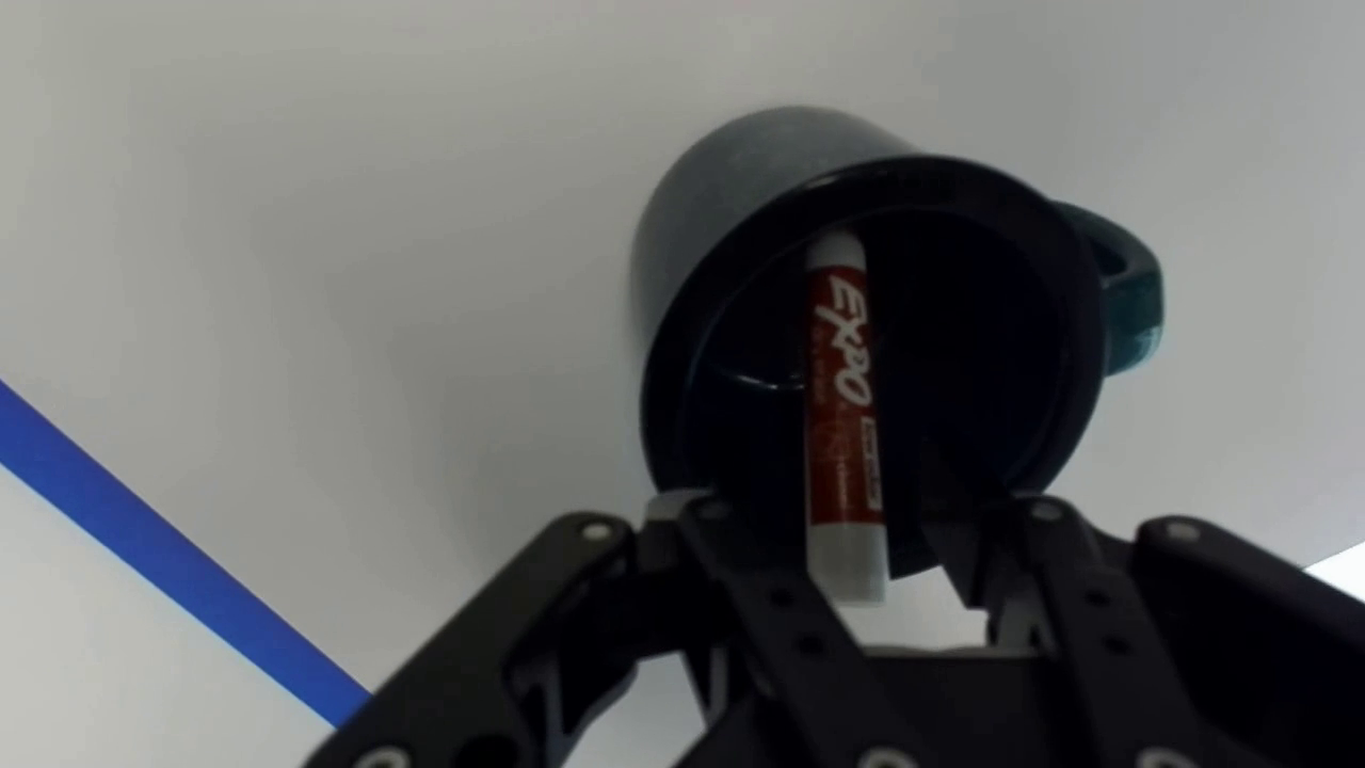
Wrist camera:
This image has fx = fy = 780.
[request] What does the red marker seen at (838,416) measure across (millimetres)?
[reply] ~16 mm
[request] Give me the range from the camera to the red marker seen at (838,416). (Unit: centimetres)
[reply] ~17.6 cm
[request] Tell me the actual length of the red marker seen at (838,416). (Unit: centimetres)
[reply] ~7.8 cm
